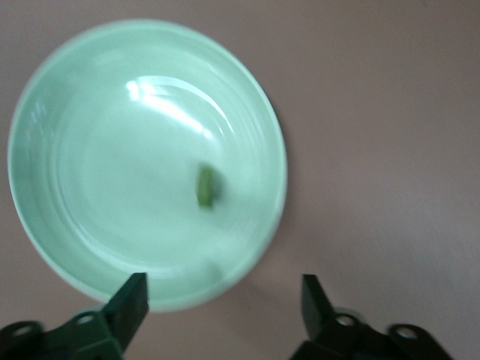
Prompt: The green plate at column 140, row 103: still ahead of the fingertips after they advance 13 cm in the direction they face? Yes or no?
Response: No.

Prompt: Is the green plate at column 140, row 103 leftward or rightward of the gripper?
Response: Left.

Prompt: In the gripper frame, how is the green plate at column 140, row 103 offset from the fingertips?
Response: 6.7 cm left / 11.8 cm up / 6.6 cm forward.

